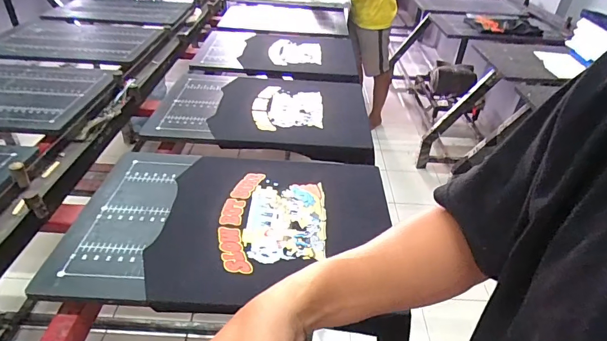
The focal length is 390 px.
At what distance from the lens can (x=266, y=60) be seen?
5.013 ft

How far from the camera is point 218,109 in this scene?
118.4 centimetres

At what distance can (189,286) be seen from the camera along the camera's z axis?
62.9cm

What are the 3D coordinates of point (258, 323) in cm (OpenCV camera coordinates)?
(-3.3, 11.4, 29.1)

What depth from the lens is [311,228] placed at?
759 mm

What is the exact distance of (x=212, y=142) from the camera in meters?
1.02

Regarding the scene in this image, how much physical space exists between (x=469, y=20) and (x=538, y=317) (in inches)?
89.53

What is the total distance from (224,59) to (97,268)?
3.523 ft

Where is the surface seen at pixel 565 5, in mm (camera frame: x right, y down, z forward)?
(1571, -989, 2353)

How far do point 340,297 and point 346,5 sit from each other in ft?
7.10

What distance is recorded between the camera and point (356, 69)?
2.73 meters

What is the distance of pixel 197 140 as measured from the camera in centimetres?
102.5

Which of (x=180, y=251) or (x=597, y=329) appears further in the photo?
(x=180, y=251)

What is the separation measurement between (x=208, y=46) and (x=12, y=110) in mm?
943

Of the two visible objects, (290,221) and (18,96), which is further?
(18,96)

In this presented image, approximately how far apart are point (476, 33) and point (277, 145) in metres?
1.58

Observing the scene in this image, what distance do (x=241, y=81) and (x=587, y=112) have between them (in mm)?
1223

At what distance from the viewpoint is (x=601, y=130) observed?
0.767ft

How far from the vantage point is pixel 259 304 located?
0.31 metres

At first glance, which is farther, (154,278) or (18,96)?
(18,96)

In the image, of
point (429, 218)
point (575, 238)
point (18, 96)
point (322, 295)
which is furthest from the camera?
point (18, 96)

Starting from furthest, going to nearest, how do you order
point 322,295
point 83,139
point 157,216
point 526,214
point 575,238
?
1. point 83,139
2. point 157,216
3. point 322,295
4. point 526,214
5. point 575,238

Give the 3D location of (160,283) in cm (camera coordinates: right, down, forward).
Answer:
(-23.0, 18.3, 63.1)
